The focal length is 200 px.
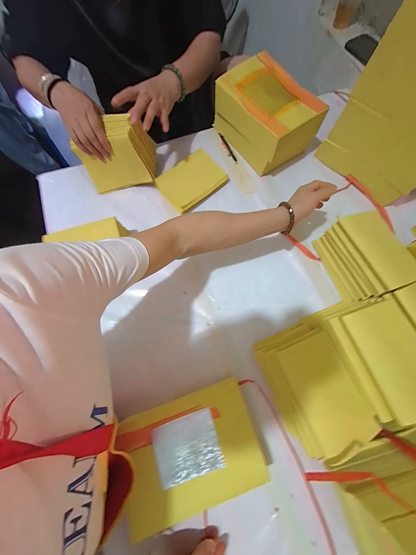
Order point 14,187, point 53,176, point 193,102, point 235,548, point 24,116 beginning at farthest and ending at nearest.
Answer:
point 14,187
point 24,116
point 193,102
point 53,176
point 235,548

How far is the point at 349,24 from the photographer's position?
678 millimetres

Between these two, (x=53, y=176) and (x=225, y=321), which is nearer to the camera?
(x=225, y=321)

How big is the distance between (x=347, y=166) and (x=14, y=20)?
3.022ft

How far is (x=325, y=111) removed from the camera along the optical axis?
0.46 meters

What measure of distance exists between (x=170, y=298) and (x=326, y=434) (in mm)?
361

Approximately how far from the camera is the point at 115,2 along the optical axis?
0.48 m

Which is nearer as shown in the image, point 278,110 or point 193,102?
point 278,110

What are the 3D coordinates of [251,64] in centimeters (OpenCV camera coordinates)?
(11.1, -53.8, 50.1)

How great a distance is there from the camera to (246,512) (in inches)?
14.44

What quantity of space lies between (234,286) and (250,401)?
23.8cm

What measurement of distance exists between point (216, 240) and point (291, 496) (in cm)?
48.1

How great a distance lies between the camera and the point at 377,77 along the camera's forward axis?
1.268 feet

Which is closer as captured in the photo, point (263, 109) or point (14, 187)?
point (263, 109)

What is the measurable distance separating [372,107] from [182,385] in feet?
2.43

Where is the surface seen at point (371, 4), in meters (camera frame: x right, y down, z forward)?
(0.528, -0.881, 0.640)

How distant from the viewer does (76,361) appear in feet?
0.64

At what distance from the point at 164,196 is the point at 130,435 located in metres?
0.55

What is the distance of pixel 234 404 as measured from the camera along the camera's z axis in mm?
353

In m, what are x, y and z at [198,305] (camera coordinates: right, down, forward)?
(-0.023, 0.066, 0.467)

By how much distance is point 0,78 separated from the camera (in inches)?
35.59

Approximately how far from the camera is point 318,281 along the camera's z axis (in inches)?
18.56

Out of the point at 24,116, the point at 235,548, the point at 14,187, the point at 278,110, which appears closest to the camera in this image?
the point at 235,548
